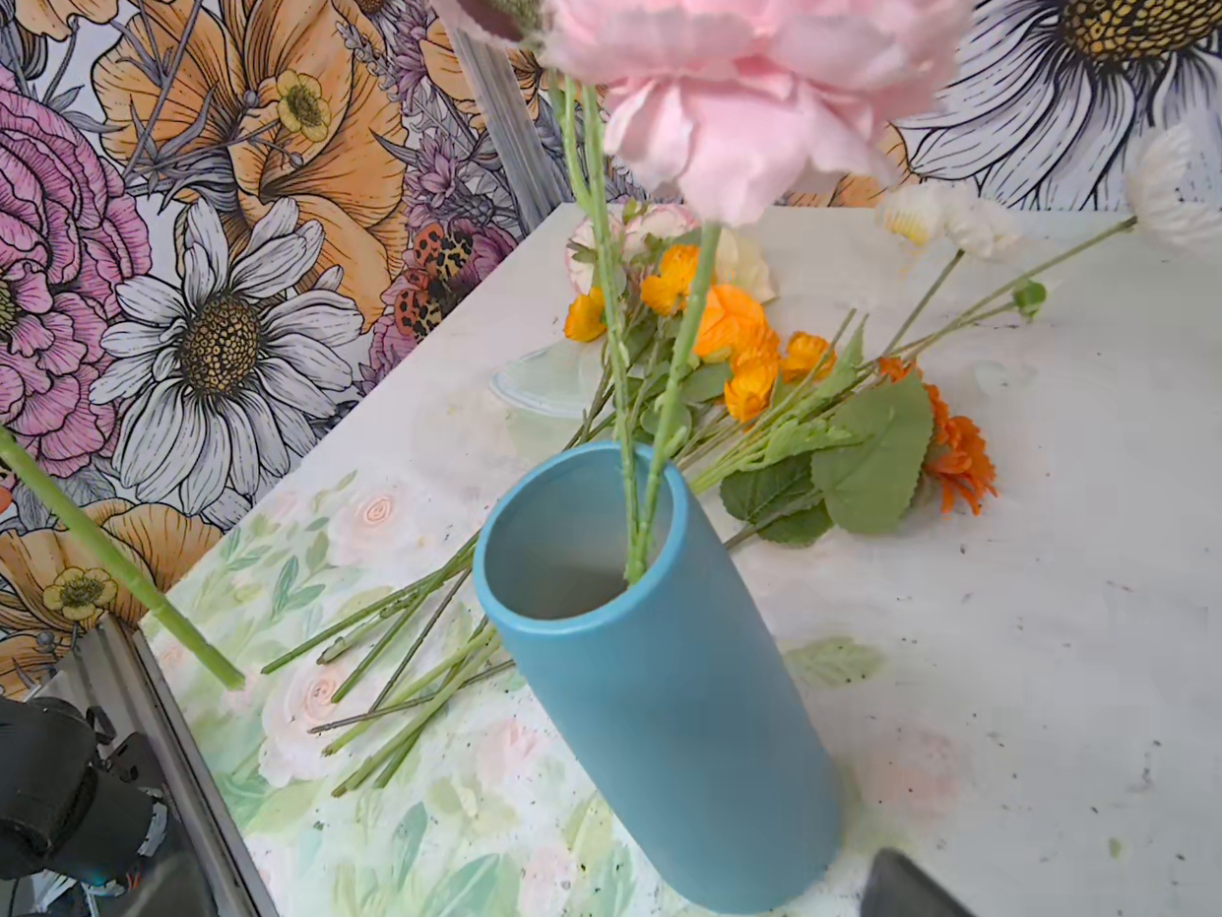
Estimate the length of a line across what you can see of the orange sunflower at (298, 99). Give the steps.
Physical size ≈ 25.6 cm
Edges: (218, 209), (362, 14)
Size in the image = √((362 - 218)² + (209 - 14)²) = 242 px
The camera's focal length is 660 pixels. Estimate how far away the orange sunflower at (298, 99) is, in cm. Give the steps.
Depth = focal length · physical size / size in the image = 660 · 25.6 / 242 = 69.8 cm
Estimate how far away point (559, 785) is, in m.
0.39
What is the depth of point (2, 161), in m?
0.57
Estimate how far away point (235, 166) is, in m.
0.69
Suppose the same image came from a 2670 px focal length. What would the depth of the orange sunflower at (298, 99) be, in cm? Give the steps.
Depth = focal length · physical size / size in the image = 2670 · 25.6 / 242 = 282.4 cm
